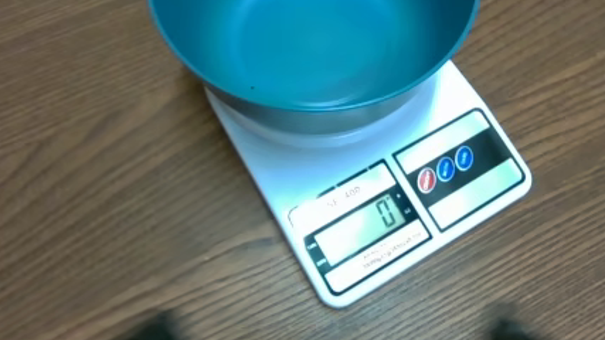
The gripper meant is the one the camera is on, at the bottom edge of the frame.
Input: How far off is the empty blue bowl at <309, 9> from the fingertips in each gripper direction?
Output: Should be 2.0 cm left, 3.7 cm up and 23.9 cm forward.
Input: Relative to the gripper, how far over to the left or right is the white scale at <380, 223>?
Output: Should be 2.4 cm right.
Input: Along the gripper's axis, how far is the white scale at <380, 223> ahead of the jaws?
Output: 15.9 cm in the pointing direction.
